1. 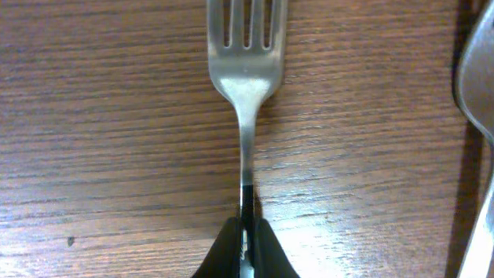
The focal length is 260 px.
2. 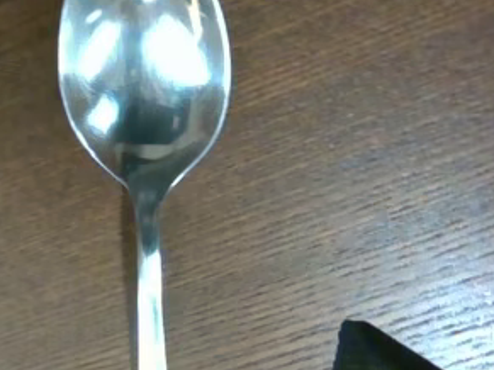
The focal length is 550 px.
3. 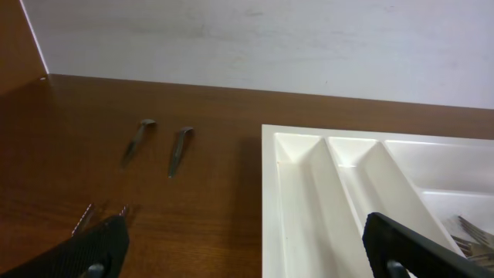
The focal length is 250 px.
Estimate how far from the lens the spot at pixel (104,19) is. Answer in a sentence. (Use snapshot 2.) The camera is separated from the spot at pixel (104,19) by 11.7 cm.
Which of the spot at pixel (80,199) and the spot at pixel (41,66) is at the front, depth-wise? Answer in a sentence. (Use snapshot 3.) Of the spot at pixel (80,199) and the spot at pixel (41,66), nearest the camera position is the spot at pixel (80,199).
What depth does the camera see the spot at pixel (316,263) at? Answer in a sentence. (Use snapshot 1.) In camera coordinates, the spot at pixel (316,263) has a depth of 10.5 cm.
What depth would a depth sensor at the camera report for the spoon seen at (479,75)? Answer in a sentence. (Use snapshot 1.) By my estimate, the spoon seen at (479,75) is 8.8 cm from the camera.
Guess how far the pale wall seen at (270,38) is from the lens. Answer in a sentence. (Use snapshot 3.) The picture puts the pale wall seen at (270,38) at a depth of 55.8 cm.
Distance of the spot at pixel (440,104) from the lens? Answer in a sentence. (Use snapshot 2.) The distance between the lens and the spot at pixel (440,104) is 15.0 cm.
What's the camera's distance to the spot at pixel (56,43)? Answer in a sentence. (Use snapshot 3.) In camera coordinates, the spot at pixel (56,43) has a depth of 59.9 cm.
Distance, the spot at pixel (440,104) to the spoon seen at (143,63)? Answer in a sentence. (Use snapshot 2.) From the spot at pixel (440,104) to the spoon seen at (143,63) it is 7.6 cm.
